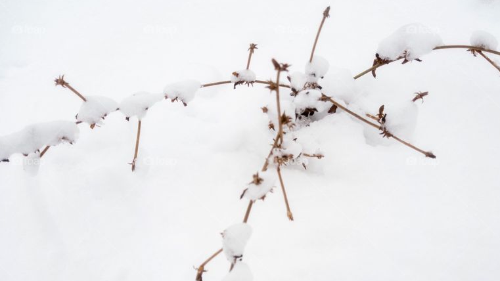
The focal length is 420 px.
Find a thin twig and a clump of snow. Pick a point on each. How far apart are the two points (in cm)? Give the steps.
Thin twig: pixel (319, 29), depth ≈ 38.6 cm
Clump of snow: pixel (32, 139), depth ≈ 39.2 cm
Gap in the image plane ≈ 28.2 cm
Depth gap = 39.2 - 38.6 = 0.6 cm
Straight-line distance = sqrt(gap in the image plane^2 + depth gap^2) = sqrt(28.2^2 + 0.6^2) = 28.2 cm
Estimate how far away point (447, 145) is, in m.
0.471
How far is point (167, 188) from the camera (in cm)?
45.9
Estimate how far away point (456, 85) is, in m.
0.524
